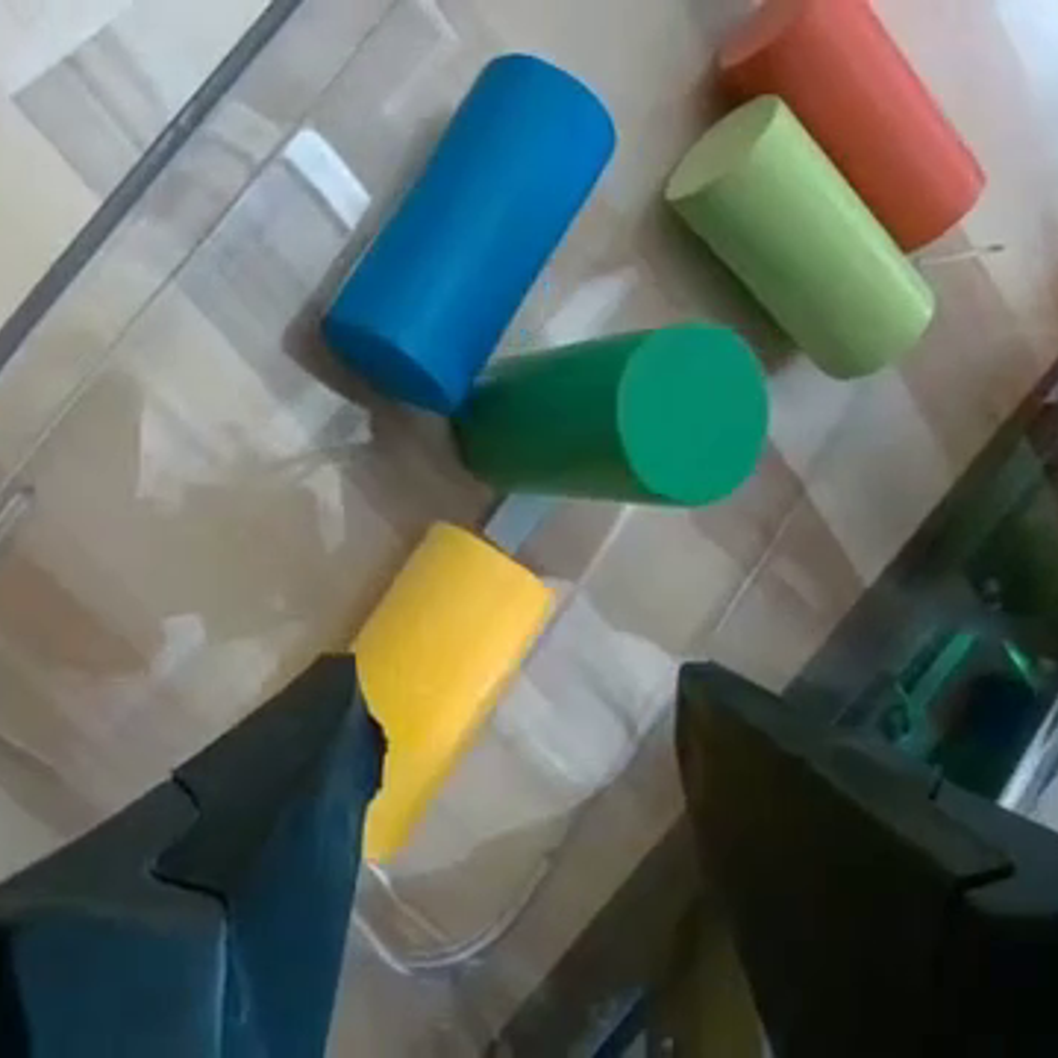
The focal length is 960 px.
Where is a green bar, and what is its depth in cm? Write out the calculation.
Location: (618, 415)
Edges: (611, 339), (611, 498)
Span in pixels = 498 - 339 = 159 px
True span: about 2.5 cm
Distance from the camera = focal length * true span / span in pixels = 960 * 2.5 / 159 = 15.1 cm
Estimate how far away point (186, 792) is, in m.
0.072
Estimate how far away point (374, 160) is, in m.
0.193
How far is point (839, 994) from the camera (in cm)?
7.2
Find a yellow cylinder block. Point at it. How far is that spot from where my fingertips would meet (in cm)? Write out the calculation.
Where the fingertips would meet: at (536, 697), depth: about 10.9 cm
Yellow cylinder block: at (448, 633), depth: about 17.9 cm
Ahead = object depth - fingertip depth = 17.9 - 10.9 = 7.0 cm
Right of the fingertips: about -1.0 cm
Down from the fingertips: about 0.0 cm
Total distance = sqrt(ahead^2 + right^2 + down^2) = sqrt(7.0^2 + (-1.0)^2 + 0.0^2) = 7.1 cm
